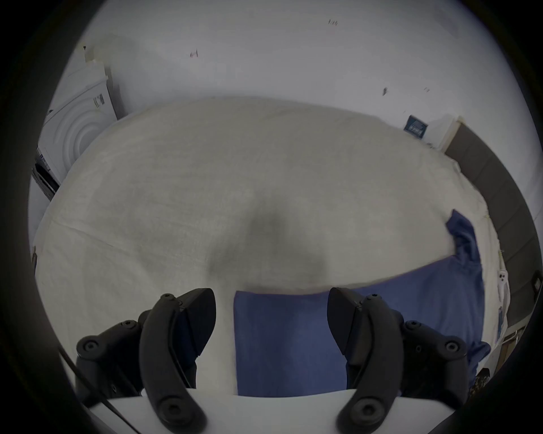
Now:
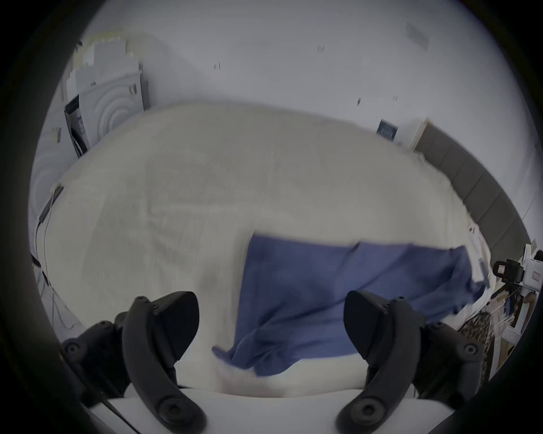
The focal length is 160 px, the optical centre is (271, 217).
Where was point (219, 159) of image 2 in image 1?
[154, 276]
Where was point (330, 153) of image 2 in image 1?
[367, 214]
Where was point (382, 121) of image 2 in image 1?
[410, 117]
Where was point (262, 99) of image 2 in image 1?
[256, 90]
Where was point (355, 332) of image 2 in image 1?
on the gripper
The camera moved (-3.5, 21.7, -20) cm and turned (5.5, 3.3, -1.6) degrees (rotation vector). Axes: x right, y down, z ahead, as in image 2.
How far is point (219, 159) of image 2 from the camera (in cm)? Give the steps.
In image 1: (154, 276)
Lens distortion: too large to triangulate
Depth ≈ 34.0 cm
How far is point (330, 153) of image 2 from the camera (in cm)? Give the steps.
In image 1: (367, 214)
Lens distortion: too large to triangulate
Depth ≈ 44.1 cm
